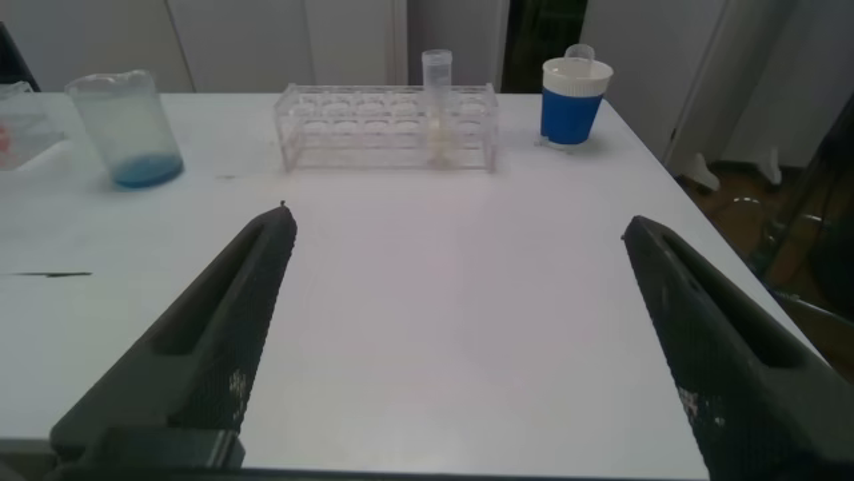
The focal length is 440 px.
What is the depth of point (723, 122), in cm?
166.6
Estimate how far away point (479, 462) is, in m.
0.245
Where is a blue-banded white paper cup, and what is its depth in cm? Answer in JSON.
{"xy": [577, 75], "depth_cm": 48.4}
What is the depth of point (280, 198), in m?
0.450
